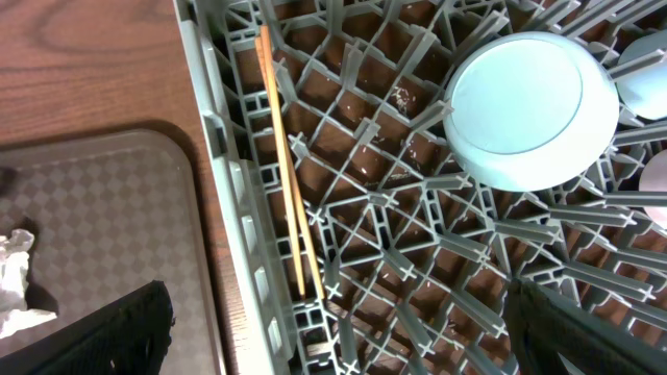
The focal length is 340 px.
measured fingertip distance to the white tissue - 0.355 m
